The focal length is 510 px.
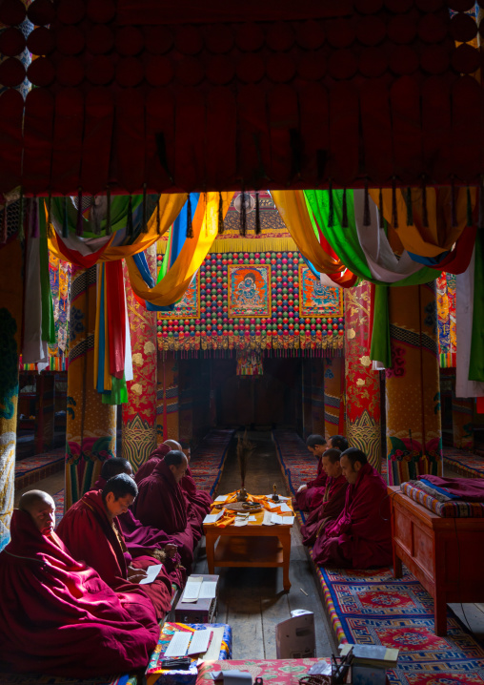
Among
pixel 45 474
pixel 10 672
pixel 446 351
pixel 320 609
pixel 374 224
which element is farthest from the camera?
pixel 45 474

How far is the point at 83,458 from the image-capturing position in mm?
5289

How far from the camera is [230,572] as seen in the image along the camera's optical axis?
16.9ft

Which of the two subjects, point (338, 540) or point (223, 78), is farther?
point (338, 540)

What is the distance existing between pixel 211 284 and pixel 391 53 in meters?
6.42

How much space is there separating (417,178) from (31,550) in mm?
2867

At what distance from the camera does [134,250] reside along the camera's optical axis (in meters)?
3.37

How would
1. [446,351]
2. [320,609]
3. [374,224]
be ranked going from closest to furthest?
[374,224] < [320,609] < [446,351]

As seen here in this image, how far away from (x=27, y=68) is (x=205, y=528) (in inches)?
154

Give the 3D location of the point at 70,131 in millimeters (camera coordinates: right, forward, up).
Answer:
(-921, 2746, 1136)

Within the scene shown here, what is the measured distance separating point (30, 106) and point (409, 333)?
3.80 metres

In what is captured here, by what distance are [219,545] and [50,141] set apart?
14.4 ft

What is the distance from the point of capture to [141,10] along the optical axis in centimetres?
279

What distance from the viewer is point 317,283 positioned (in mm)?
8922

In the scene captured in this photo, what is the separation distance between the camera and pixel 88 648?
2.65 m

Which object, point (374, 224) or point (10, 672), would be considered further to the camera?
point (374, 224)

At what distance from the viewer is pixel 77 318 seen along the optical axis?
546 cm

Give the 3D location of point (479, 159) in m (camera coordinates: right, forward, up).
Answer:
(1.24, 2.65, 0.95)

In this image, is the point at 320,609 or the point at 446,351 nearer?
the point at 320,609

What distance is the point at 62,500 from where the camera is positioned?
7895 millimetres

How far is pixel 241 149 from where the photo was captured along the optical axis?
107 inches

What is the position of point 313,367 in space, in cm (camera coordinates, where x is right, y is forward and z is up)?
(190, 1350, -67)

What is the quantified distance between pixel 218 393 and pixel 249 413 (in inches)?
51.6
